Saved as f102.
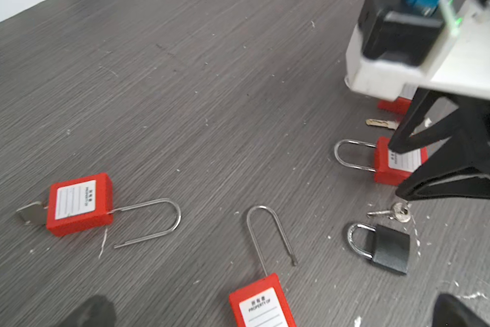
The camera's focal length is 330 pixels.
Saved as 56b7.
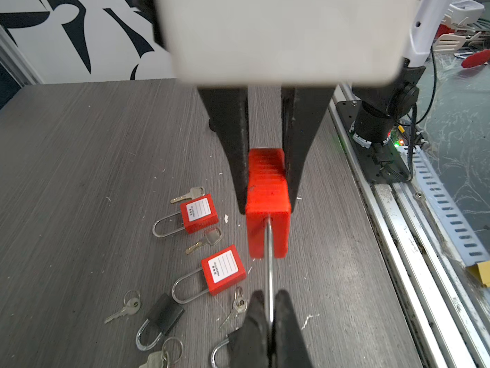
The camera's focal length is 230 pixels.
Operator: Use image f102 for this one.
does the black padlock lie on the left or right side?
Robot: right
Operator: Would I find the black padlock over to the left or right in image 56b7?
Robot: left
